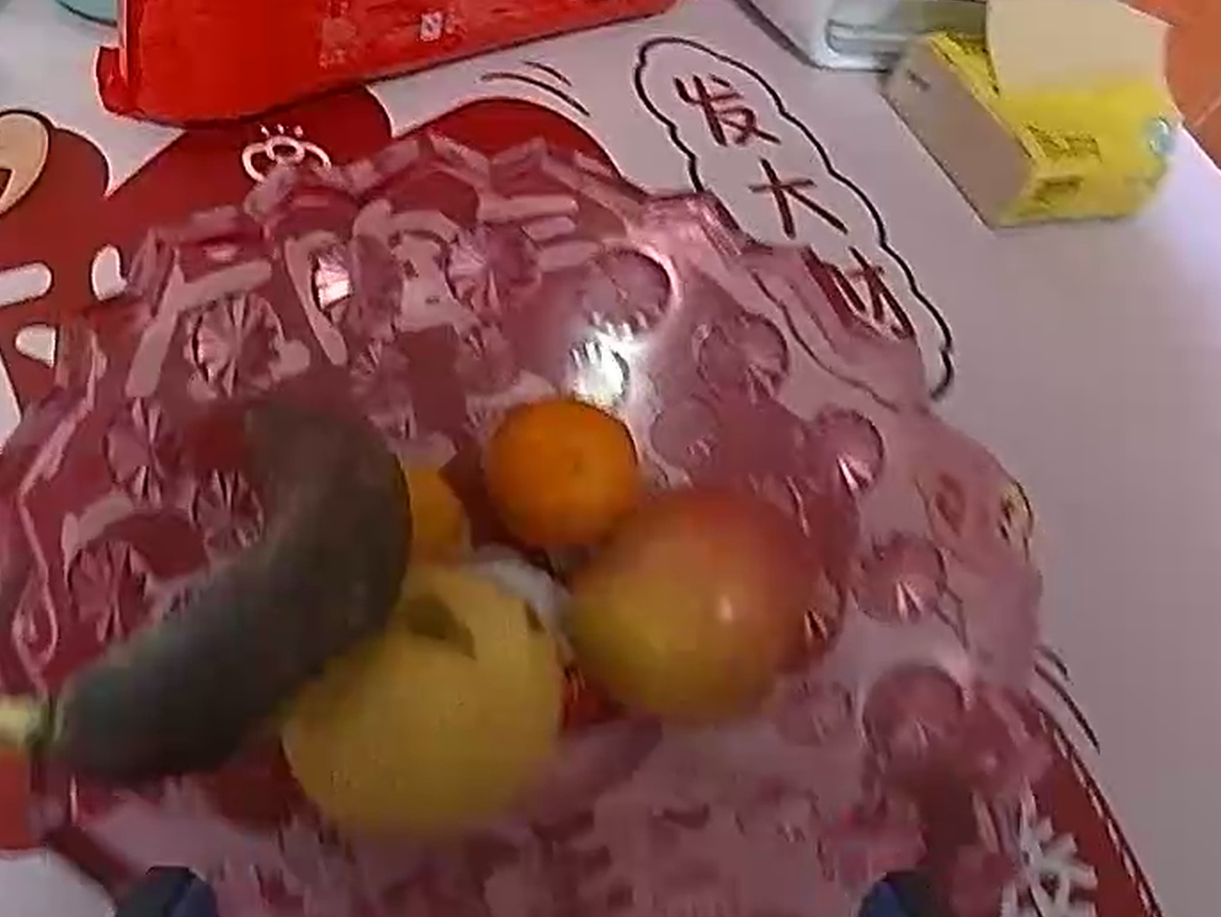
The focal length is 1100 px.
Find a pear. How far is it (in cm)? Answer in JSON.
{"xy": [429, 707], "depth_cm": 23.8}
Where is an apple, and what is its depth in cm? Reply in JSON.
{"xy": [693, 602], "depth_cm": 27.4}
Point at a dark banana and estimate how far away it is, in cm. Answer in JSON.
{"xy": [244, 611], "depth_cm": 21.1}
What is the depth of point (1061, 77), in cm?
45.5
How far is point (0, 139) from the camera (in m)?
0.366
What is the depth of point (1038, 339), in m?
0.453
